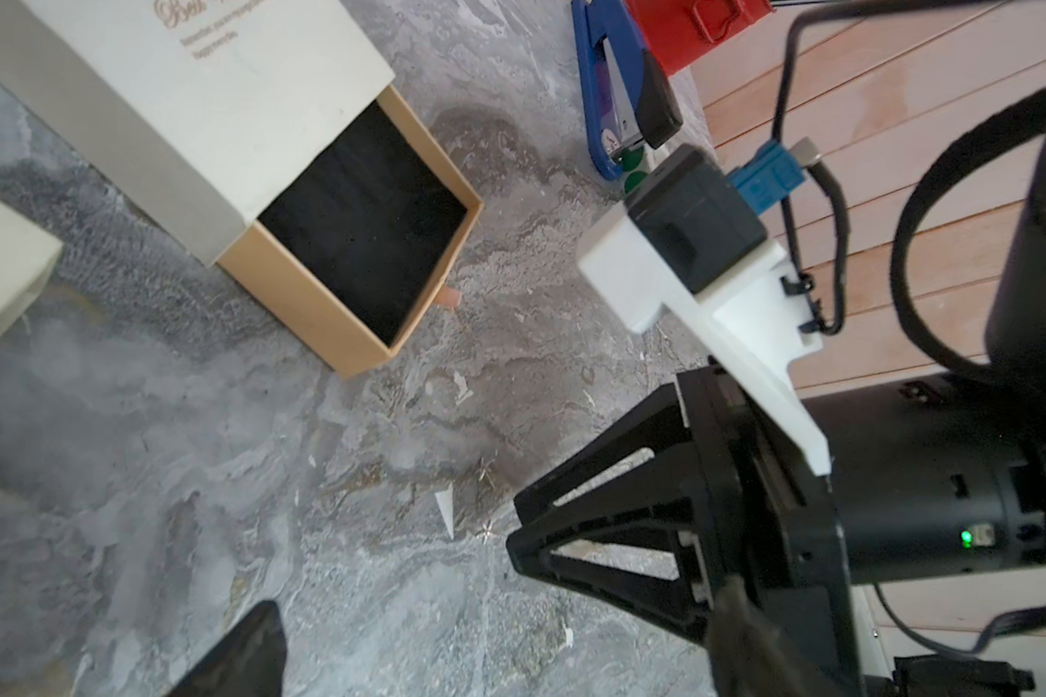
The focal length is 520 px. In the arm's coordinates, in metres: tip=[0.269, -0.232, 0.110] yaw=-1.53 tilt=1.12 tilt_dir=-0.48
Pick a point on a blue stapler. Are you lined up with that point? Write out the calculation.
Blue stapler: pixel (631, 110)
Where the gripper would land, going straight down: (273, 600)
Offset right in the picture: about 0.194 m
Offset up in the picture: about 0.293 m
Picture right, in the arm's axes = (cos(yaw), sin(yaw)) = (cos(-1.53), sin(-1.53)) = (0.041, -0.999)
Picture up, in the arm's axes = (-sin(yaw), cos(yaw)) = (0.999, 0.041)
Move = offset right * picture right + offset up * picture up = 0.194 * (0.041, -0.999) + 0.293 * (0.999, 0.041) = (0.301, -0.182) m
New position = tip + move = (0.269, -0.232) + (0.301, -0.182) = (0.570, -0.414) m
Length of the move = sqrt(0.301^2 + (-0.182)^2) = 0.352 m
Lined up (within 0.02 m)? 0.352 >= 0.02, so no
